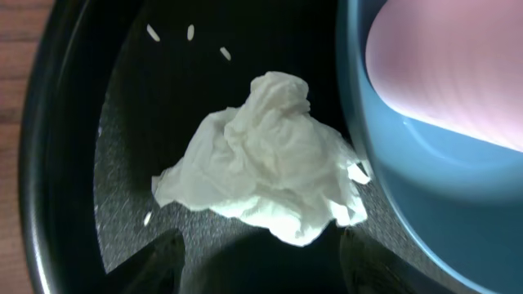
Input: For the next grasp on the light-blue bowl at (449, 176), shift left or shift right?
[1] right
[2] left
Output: 1
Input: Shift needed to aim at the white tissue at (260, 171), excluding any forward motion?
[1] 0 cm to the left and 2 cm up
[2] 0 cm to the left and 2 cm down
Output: 1
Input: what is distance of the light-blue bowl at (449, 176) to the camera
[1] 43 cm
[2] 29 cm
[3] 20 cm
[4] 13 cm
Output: 4
